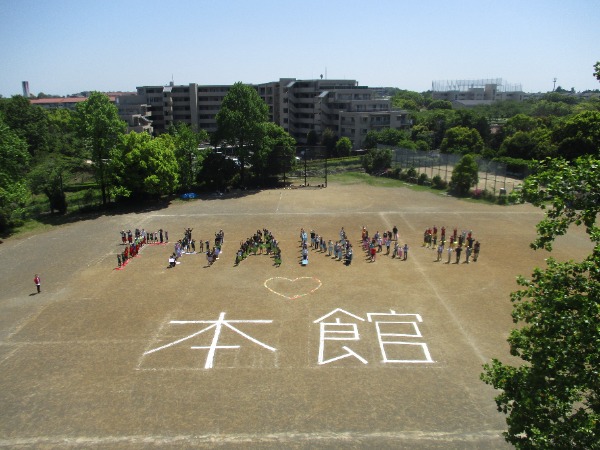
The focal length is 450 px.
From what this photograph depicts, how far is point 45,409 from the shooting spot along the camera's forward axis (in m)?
17.6

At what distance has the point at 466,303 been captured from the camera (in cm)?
2612

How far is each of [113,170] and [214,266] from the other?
24.4 meters

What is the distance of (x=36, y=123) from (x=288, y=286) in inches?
2675

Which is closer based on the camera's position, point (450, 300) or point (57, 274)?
point (450, 300)

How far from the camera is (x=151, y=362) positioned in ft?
67.8

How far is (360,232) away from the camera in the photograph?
40562mm

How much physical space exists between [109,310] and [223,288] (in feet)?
22.3

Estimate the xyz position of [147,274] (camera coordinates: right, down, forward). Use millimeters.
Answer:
(-10759, 3492, 31641)

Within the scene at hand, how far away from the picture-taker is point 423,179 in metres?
61.2

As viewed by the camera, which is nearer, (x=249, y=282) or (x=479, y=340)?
(x=479, y=340)

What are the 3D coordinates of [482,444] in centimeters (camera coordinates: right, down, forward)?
(628, 755, 1542)

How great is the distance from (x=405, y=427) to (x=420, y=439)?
2.35ft

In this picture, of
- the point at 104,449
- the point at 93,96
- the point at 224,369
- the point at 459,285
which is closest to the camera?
the point at 104,449

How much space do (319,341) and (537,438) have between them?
13599mm

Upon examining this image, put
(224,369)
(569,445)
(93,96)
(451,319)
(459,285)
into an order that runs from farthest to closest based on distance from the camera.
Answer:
1. (93,96)
2. (459,285)
3. (451,319)
4. (224,369)
5. (569,445)

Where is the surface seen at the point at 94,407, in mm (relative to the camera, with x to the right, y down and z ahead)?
(-8069, 7166, 17609)

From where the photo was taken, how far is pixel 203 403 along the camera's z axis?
17.7 metres

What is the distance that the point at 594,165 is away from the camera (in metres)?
9.73

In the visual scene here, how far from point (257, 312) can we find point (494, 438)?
13.5 meters

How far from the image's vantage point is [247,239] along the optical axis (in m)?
37.9

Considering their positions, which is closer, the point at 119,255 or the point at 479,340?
the point at 479,340

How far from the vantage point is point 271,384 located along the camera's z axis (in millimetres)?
18875
